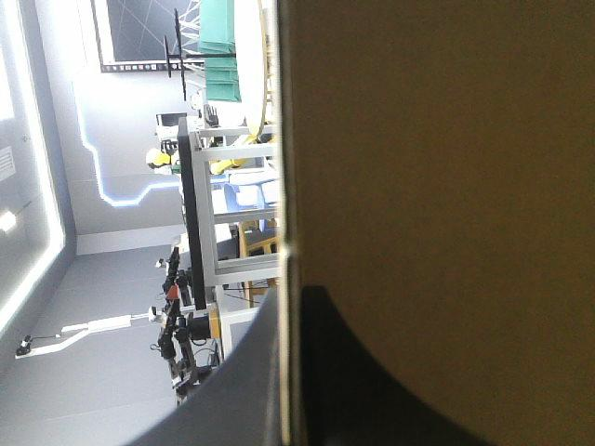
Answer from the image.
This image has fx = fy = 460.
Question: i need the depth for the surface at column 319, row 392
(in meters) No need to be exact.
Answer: 0.07 m.

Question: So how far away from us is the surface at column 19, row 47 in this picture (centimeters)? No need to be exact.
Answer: 460 cm.

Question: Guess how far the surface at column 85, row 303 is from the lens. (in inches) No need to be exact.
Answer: 180 in.

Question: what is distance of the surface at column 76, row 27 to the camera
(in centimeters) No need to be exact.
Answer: 492 cm.

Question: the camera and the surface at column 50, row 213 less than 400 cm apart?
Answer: No.

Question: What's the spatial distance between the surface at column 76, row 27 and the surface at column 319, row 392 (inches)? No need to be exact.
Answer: 224 in.

